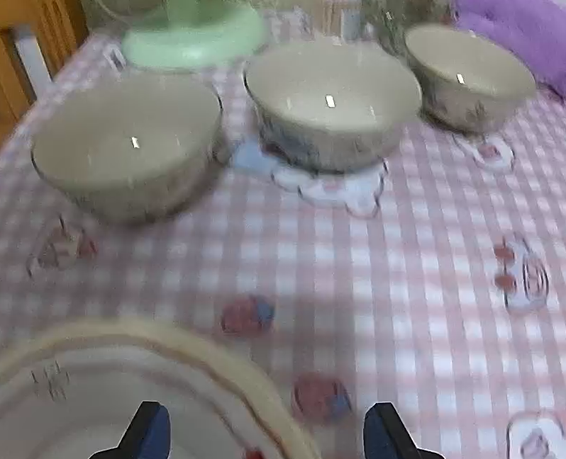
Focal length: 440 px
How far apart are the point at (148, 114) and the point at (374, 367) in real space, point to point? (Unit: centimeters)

23.1 cm

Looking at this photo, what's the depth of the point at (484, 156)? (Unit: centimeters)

36.0 cm

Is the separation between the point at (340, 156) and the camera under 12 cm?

No

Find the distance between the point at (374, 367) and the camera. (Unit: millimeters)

237 mm

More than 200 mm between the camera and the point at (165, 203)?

Yes

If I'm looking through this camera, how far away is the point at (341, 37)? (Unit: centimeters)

46.1 cm

